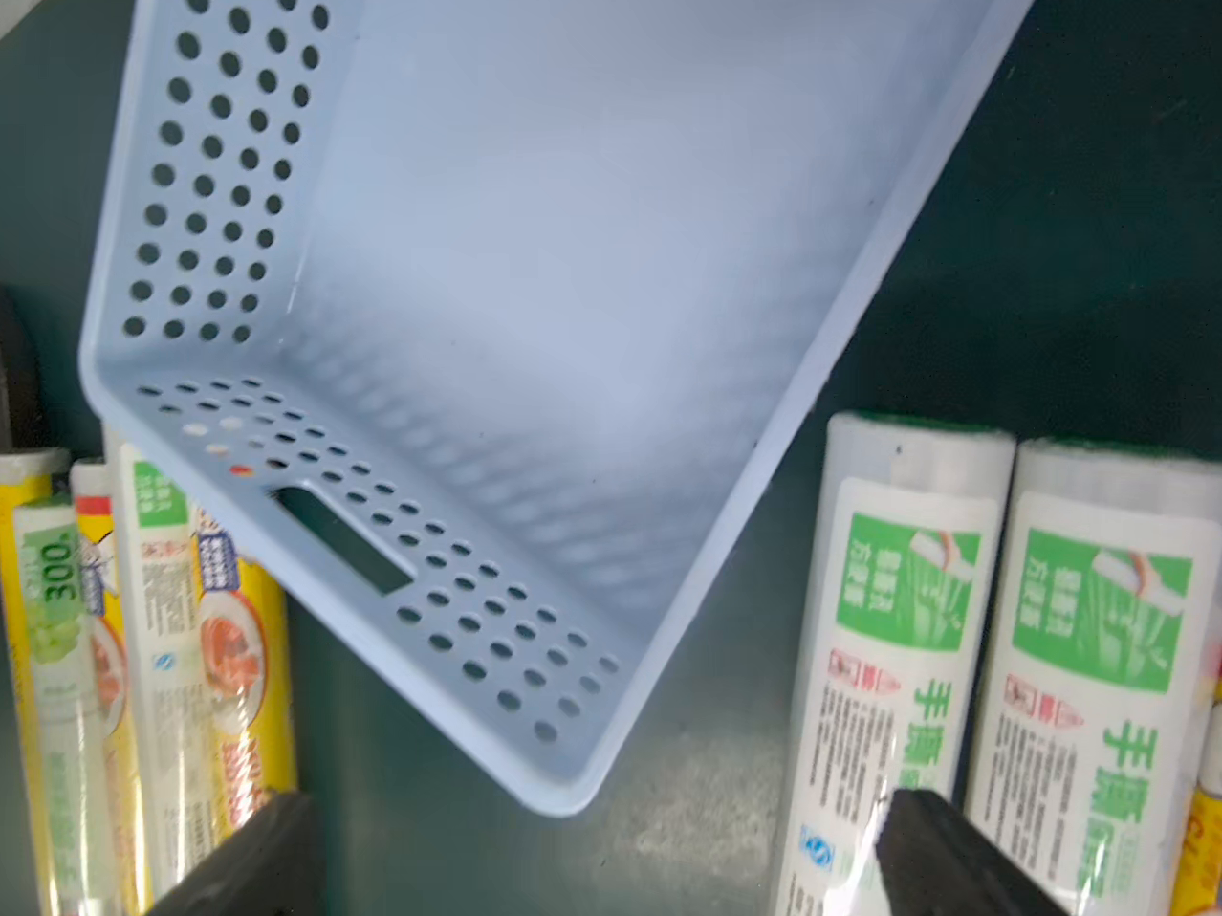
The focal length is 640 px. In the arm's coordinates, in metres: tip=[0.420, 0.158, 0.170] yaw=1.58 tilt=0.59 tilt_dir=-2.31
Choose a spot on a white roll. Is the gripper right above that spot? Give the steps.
White roll: pixel (917, 482)
Where the gripper would land: (783, 600)
Error right in the picture ≈ 0.039 m
Error up in the picture ≈ 0.045 m
Picture right, in the arm's axes = (cos(yaw), sin(yaw)) = (cos(1.58), sin(1.58)) = (-0.009, 1.000)
Picture up, in the arm's axes = (-sin(yaw), cos(yaw)) = (-1.000, -0.009)
Move = error right × picture right + error up × picture up = 0.039 × (-0.009, 1.000) + 0.045 × (-1.000, -0.009) = (-0.045, 0.039) m
New position = tip + move = (0.420, 0.158) + (-0.045, 0.039) = (0.375, 0.197) m
Distance to move = √((-0.045)² + 0.039²) = 0.060 m
Lined up (within 0.02 m)? 0.060 ≥ 0.02, so no
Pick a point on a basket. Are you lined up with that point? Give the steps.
Basket: pixel (515, 191)
Where the gripper would land: (783, 600)
Error right in the picture ≈ -0.107 m
Error up in the picture ≈ 0.143 m
Picture right, in the arm's axes = (cos(yaw), sin(yaw)) = (cos(1.58), sin(1.58)) = (-0.009, 1.000)
Picture up, in the arm's axes = (-sin(yaw), cos(yaw)) = (-1.000, -0.009)
Move = error right × picture right + error up × picture up = -0.107 × (-0.009, 1.000) + 0.143 × (-1.000, -0.009) = (-0.142, -0.108) m
New position = tip + move = (0.420, 0.158) + (-0.142, -0.108) = (0.278, 0.050) m
Distance to move = √((-0.142)² + (-0.108)²) = 0.178 m
Lined up (within 0.02 m)? 0.178 ≥ 0.02, so no
